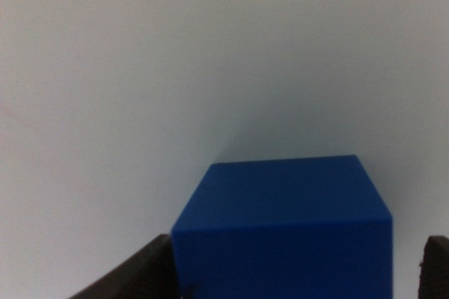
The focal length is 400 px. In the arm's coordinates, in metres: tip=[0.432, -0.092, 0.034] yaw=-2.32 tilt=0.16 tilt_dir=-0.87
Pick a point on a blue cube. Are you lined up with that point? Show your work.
Blue cube: pixel (281, 232)
Where the gripper would land: (299, 266)
Offset right in the picture ≈ -0.006 m
Offset up in the picture ≈ 0.019 m
Picture right, in the arm's axes = (cos(yaw), sin(yaw)) = (cos(-2.32), sin(-2.32)) = (-0.681, -0.732)
Picture up, in the arm's axes = (-sin(yaw), cos(yaw)) = (0.732, -0.681)
Move = offset right × picture right + offset up × picture up = -0.006 × (-0.681, -0.732) + 0.019 × (0.732, -0.681) = (0.018, -0.009) m
New position = tip + move = (0.432, -0.092) + (0.018, -0.009) = (0.450, -0.101) m
Length of the move = √(0.018² + (-0.009)²) = 0.02012 m
Lined up (within 0.02 m)? 0.02012 ≥ 0.02, so no
